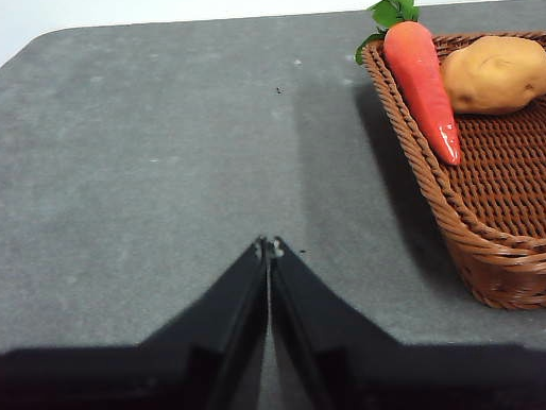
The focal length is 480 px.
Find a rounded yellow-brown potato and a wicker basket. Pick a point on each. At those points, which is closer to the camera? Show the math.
Rounded yellow-brown potato: pixel (492, 75), depth ≈ 37.6 cm
Wicker basket: pixel (516, 210), depth ≈ 30.8 cm
Depths: 30.8 < 37.6
Closer: wicker basket
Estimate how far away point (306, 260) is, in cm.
29.1
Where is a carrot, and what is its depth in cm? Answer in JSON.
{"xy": [410, 53], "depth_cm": 38.8}
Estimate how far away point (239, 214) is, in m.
0.330
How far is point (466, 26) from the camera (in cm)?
64.1
